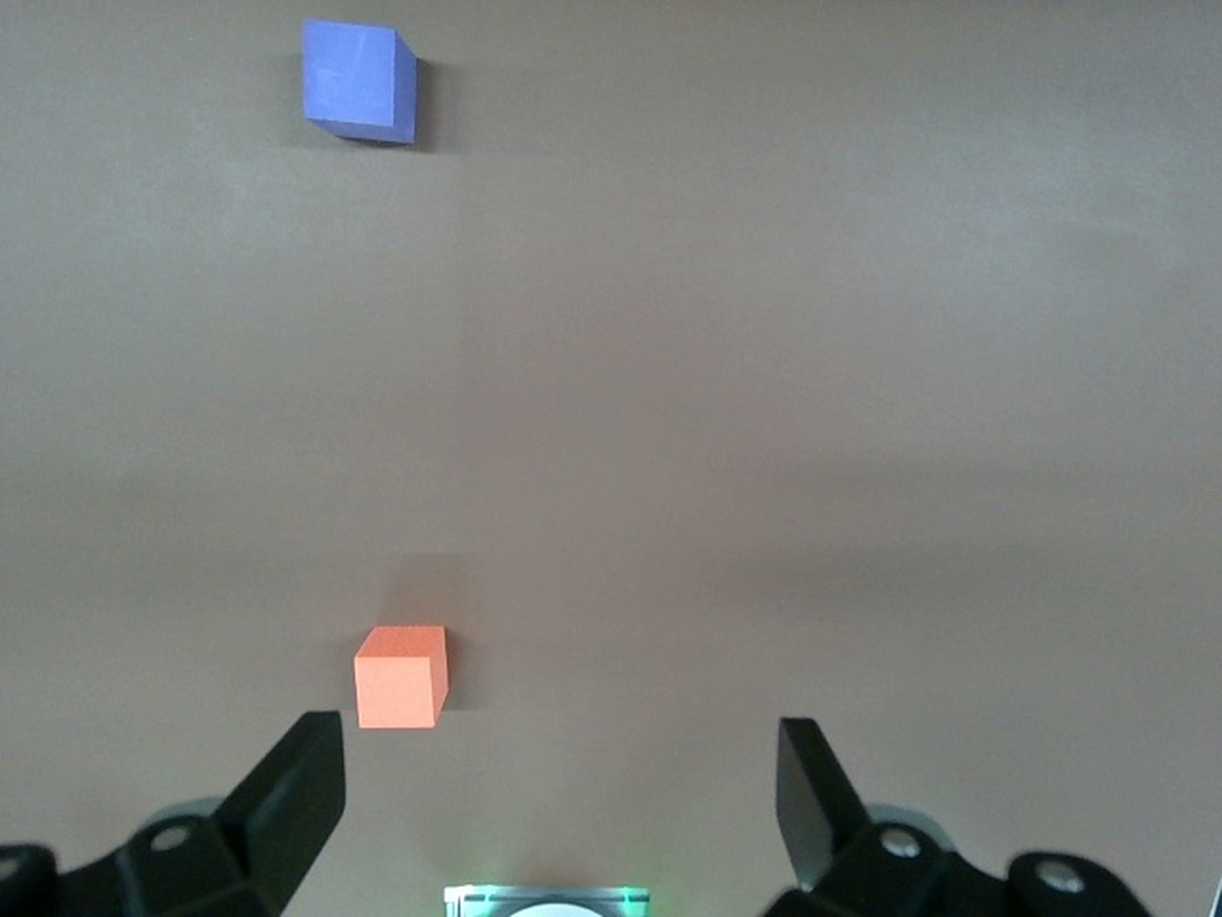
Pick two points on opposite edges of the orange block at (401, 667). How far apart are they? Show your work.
Real size ≈ 8.0 cm
Edge pixels: (401, 627), (401, 726)
Size in pixels = 726 - 627 = 99 px
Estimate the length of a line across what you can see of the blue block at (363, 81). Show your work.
Real size ≈ 7.4 cm
Edge pixels: (304, 81), (415, 81)
Size in pixels = 415 - 304 = 111 px
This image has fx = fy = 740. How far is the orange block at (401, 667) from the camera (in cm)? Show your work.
Depth = focal length × real size / size in pixels = 740 × 8.0 / 99 = 59.8 cm
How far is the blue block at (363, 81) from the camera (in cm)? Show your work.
Depth = focal length × real size / size in pixels = 740 × 7.4 / 111 = 49.3 cm
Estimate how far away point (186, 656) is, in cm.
63.7
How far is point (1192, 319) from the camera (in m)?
0.602
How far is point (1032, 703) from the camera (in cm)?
67.9
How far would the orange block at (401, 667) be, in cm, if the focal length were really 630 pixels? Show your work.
Depth = focal length × real size / size in pixels = 630 × 8.0 / 99 = 50.9 cm
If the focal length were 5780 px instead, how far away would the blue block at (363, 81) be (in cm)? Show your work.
Depth = focal length × real size / size in pixels = 5780 × 7.4 / 111 = 385.3 cm
